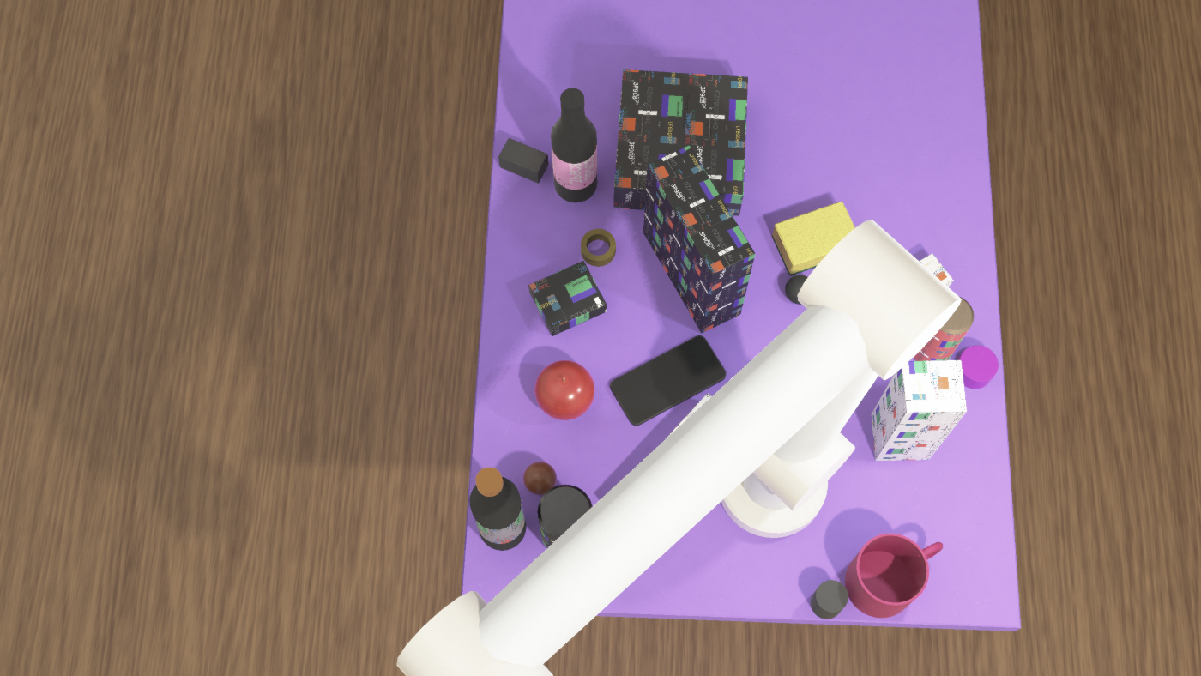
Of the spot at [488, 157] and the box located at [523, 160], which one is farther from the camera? The farther one is the spot at [488, 157].
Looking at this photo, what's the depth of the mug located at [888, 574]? 1.78 m or so.
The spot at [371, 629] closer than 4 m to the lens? Yep
